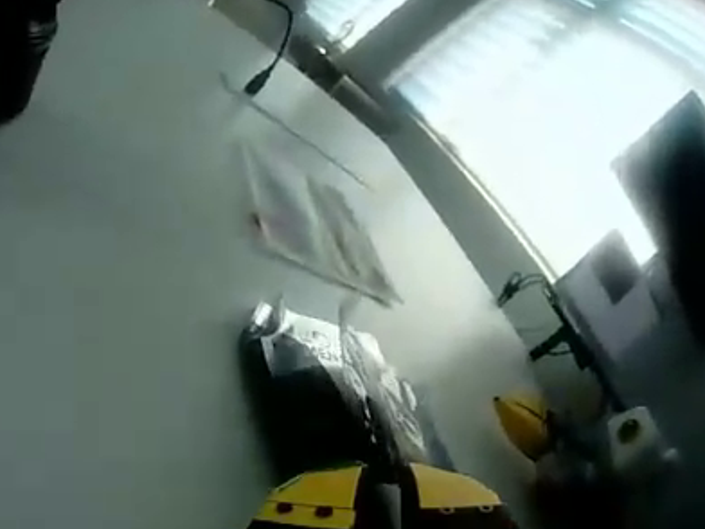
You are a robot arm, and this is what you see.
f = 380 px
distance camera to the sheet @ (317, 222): 0.351 meters
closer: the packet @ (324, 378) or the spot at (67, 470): the spot at (67, 470)
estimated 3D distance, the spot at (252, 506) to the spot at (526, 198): 1.532 meters
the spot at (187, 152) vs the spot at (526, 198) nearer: the spot at (187, 152)
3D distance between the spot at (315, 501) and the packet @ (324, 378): 0.078 meters
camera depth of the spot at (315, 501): 0.079 meters
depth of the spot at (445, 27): 1.951 meters
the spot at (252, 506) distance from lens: 0.109 meters
